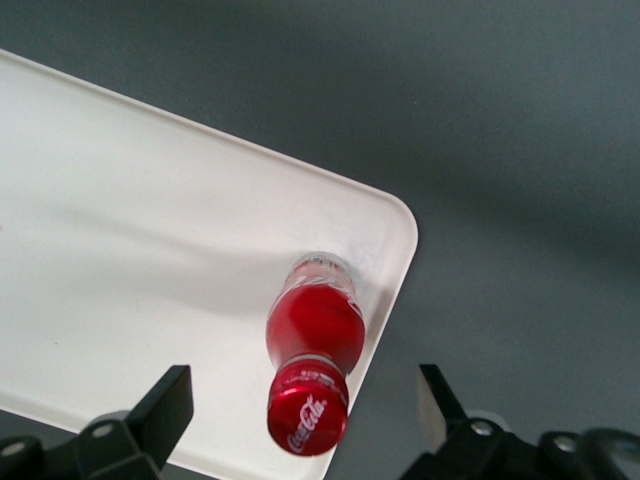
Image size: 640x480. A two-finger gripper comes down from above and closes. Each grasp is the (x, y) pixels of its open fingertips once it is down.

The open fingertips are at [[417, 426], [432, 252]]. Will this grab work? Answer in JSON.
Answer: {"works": false, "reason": "misses"}

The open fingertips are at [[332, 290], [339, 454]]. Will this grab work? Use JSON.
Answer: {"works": true}

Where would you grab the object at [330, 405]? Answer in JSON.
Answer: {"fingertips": [[245, 375], [370, 376]]}

